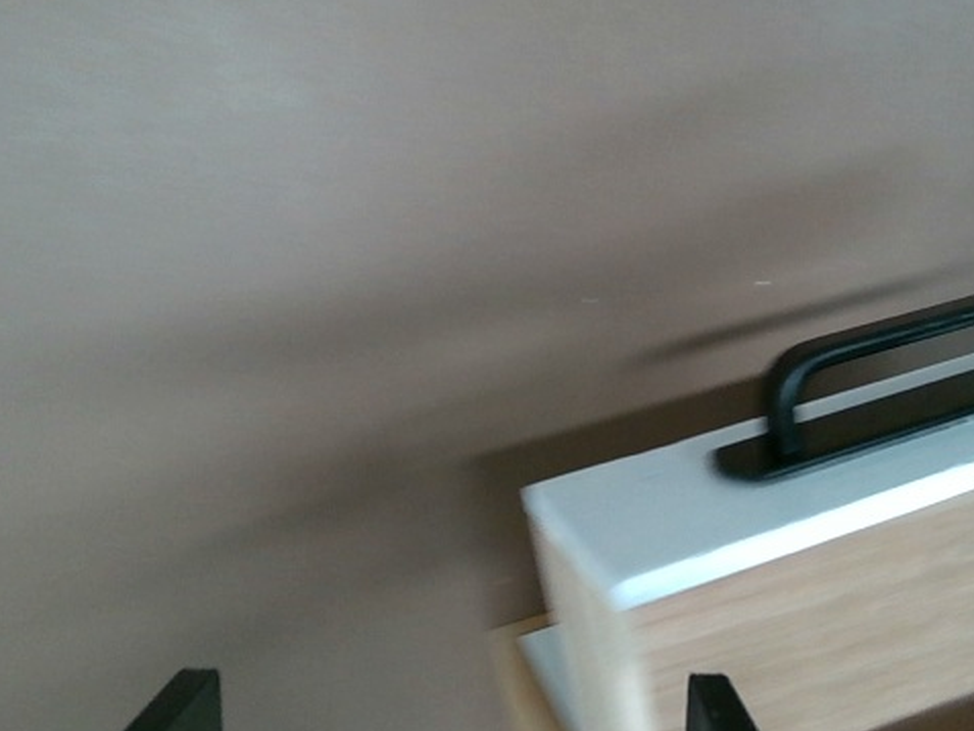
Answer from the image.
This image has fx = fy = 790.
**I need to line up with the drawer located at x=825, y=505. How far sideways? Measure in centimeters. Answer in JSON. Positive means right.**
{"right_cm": 10.7}

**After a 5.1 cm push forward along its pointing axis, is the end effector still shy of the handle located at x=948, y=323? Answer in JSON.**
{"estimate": true}

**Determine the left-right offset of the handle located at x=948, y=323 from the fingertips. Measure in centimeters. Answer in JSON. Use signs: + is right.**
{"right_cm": 16.4}

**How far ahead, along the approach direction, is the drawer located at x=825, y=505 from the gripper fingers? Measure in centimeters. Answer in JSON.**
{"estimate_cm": 7.8}

